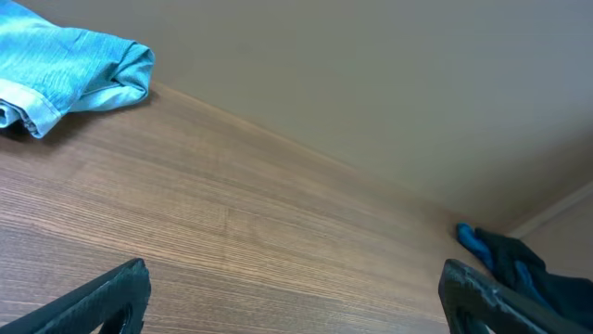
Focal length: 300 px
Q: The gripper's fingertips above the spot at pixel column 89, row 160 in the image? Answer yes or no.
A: No.
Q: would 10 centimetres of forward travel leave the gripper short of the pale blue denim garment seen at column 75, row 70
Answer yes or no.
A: yes
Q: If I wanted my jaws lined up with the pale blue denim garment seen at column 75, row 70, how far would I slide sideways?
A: The side offset from the fingertips to the pale blue denim garment seen at column 75, row 70 works out to 26.1 centimetres to the left.
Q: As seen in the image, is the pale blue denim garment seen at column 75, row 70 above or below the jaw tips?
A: The pale blue denim garment seen at column 75, row 70 appears above the jaw tips in the image.
